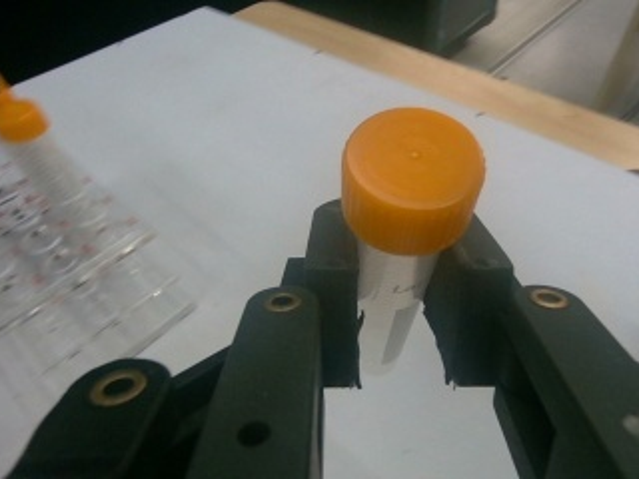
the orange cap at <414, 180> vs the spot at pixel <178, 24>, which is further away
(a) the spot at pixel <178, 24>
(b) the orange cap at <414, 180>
a

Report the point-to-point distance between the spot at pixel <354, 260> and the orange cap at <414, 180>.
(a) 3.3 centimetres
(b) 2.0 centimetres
b

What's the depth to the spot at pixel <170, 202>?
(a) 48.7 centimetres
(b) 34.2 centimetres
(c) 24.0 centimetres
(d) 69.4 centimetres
b

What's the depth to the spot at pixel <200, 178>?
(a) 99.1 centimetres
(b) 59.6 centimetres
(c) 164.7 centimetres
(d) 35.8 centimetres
d

